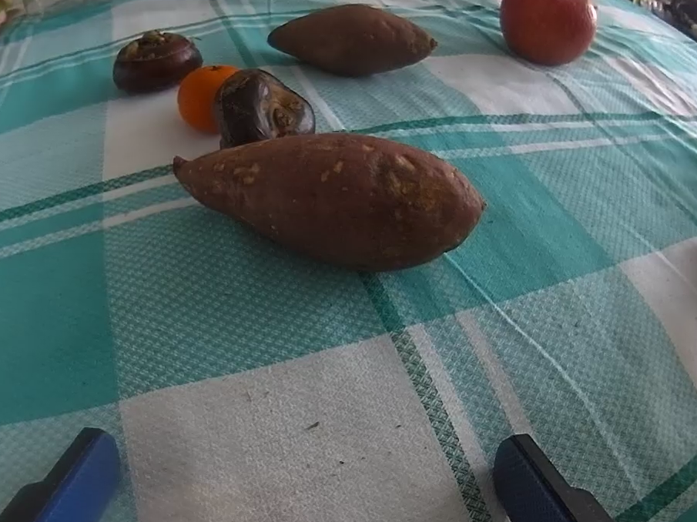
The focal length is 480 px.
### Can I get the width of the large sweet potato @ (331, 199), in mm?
Maybe 37 mm.

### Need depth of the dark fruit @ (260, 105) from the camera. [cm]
The depth is 15.8 cm.

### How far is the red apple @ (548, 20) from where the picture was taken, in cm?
Somewhere near 23.1 cm.

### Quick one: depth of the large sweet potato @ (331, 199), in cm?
It's about 12.7 cm away.

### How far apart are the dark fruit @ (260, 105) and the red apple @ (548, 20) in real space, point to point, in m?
I get 0.213 m.

